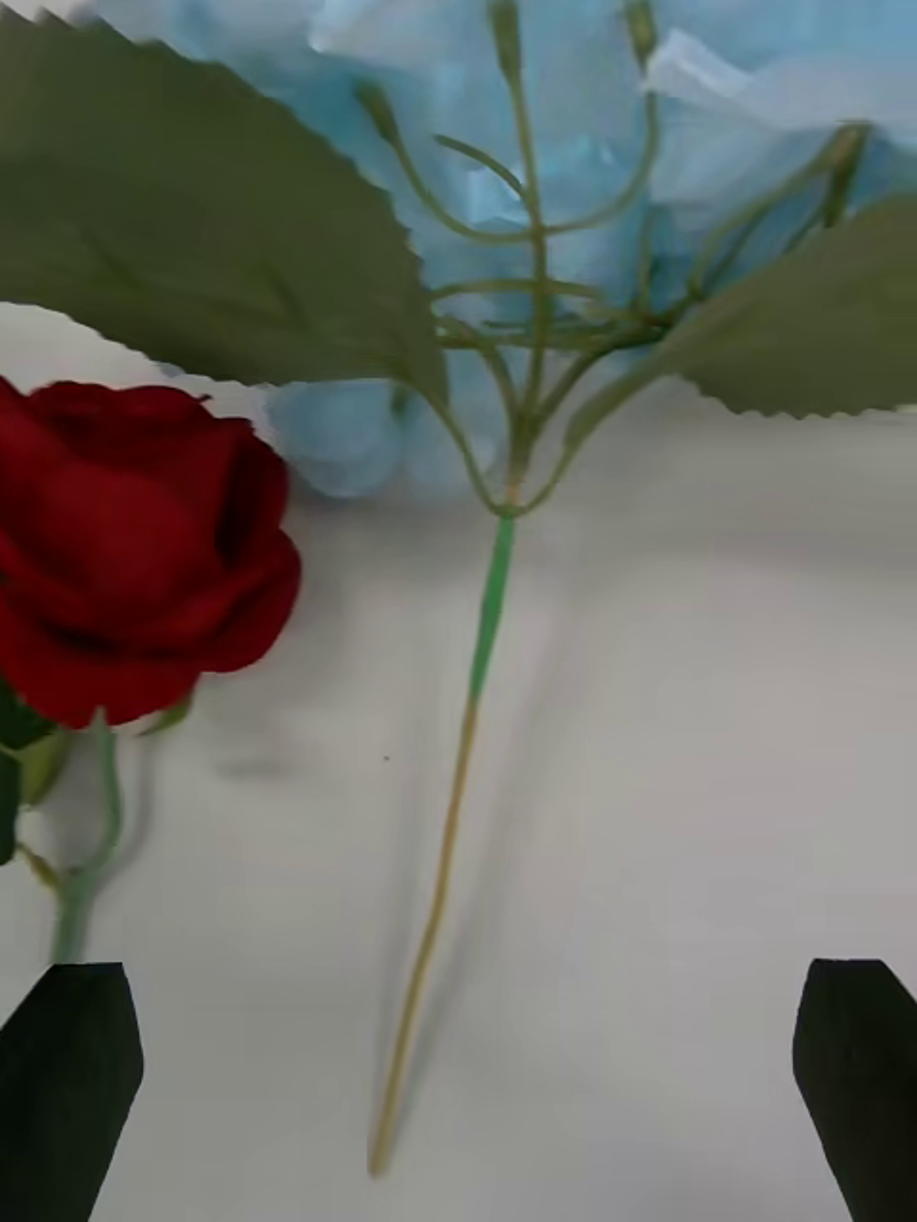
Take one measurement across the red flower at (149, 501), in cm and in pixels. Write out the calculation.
Physical span ≈ 7.8 cm
Opposite edges: (149, 388), (149, 711)
Span in the image = 711 - 388 = 323 px
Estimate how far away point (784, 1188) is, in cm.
17.8
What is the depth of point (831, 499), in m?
0.183
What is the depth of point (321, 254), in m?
0.121
